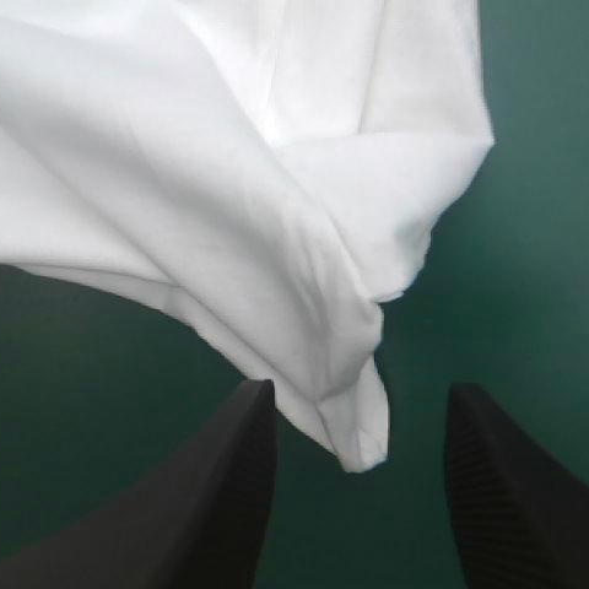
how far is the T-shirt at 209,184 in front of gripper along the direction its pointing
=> 0.060 metres
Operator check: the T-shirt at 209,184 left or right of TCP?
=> left
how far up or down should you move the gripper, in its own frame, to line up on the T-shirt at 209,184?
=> up by 0.035 metres
